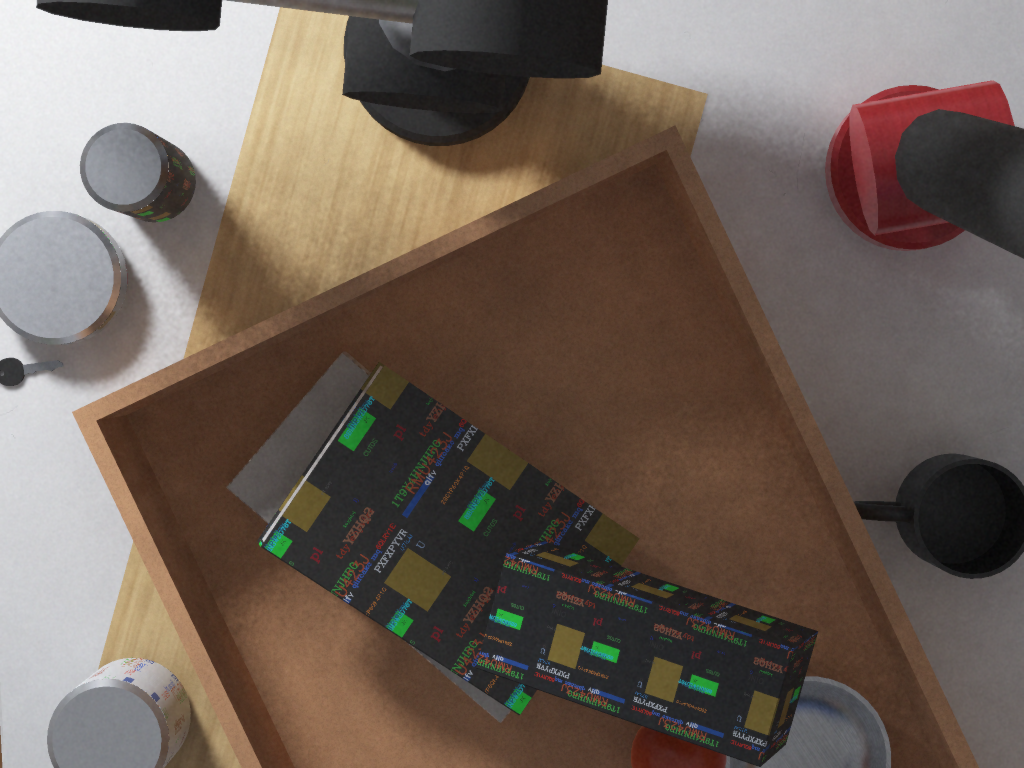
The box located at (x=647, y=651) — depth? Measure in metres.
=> 1.44
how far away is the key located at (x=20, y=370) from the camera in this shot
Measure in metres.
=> 1.60
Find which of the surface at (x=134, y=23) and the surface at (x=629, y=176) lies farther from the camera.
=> surface at (x=629, y=176)
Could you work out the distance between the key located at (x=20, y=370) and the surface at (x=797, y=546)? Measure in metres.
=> 0.51
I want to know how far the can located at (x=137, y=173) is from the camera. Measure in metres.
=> 1.47
